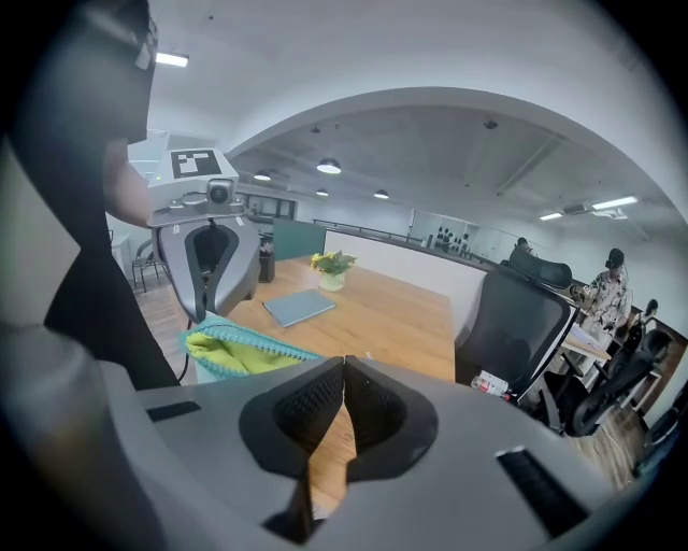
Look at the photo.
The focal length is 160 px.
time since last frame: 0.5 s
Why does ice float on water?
Ice floats because it is less dense than liquid water.
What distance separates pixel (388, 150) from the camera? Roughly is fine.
Roughly 337 centimetres
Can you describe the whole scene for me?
This is a fisheye view of an office with a wooden table, black mesh chairs and ceiling lights. A gripper fills the bottom of the view, and a second similar device is held by someone dressed in dark clothes on the left. Further back on the right, a person in a patterned shirt stands among desks and chairs.
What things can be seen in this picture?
Table, pouch, grey flat item, yellow flowers, chairs, grippers, people, lights
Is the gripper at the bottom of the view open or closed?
Closed, or very nearly so
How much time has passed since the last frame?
It has been 0.5 s since the last frame.
